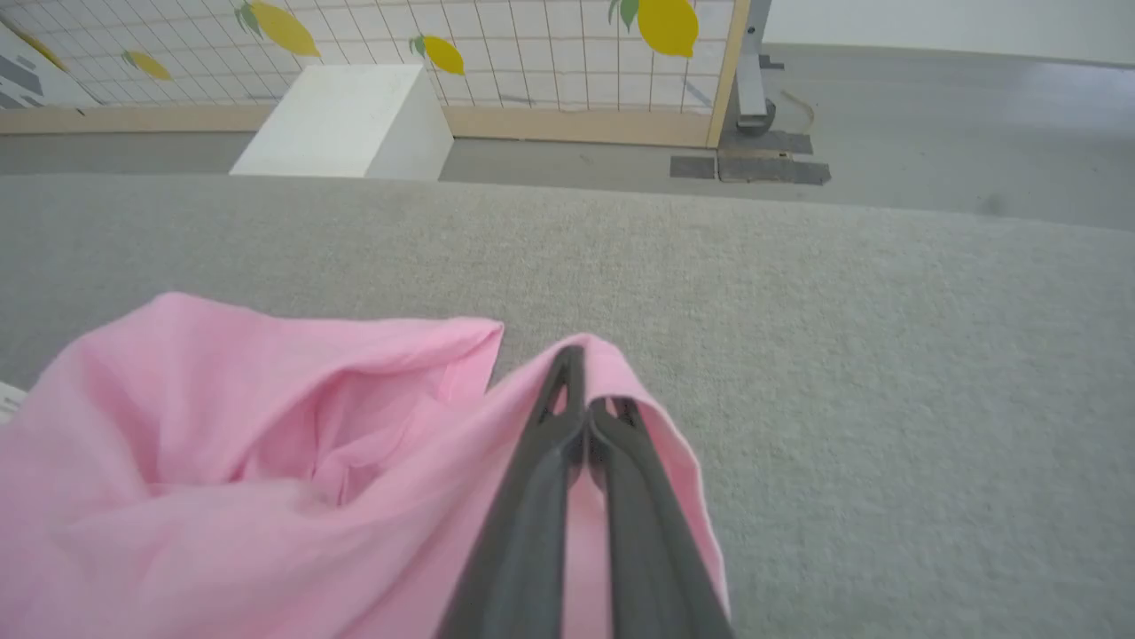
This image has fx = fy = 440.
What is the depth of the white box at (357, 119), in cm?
68.1
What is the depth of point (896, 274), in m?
0.200
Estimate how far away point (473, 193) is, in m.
0.262
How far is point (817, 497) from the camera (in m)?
0.151
